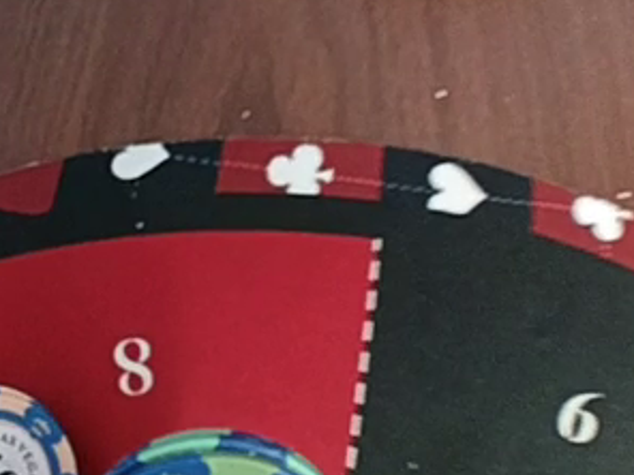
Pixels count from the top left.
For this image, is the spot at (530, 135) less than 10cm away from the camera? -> no
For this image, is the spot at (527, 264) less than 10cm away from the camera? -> no
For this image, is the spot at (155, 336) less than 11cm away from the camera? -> no
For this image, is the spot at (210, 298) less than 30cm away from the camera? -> yes
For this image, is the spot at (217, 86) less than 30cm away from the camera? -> yes
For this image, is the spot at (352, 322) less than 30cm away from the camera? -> yes
